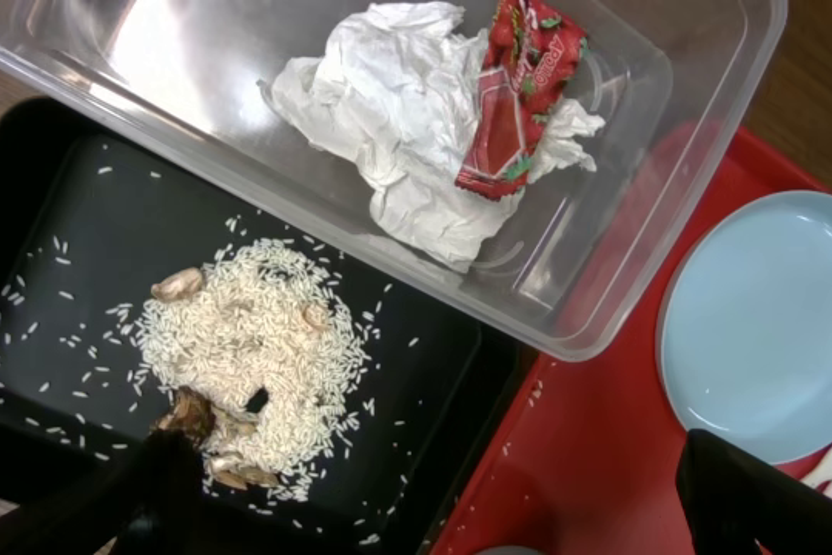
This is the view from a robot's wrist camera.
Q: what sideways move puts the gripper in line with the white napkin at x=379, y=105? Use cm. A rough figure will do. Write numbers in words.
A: Left by three centimetres
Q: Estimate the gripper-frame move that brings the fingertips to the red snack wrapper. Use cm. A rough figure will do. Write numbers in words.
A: Right by five centimetres, up by seven centimetres, forward by twenty-three centimetres
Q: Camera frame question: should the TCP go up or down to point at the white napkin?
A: Up
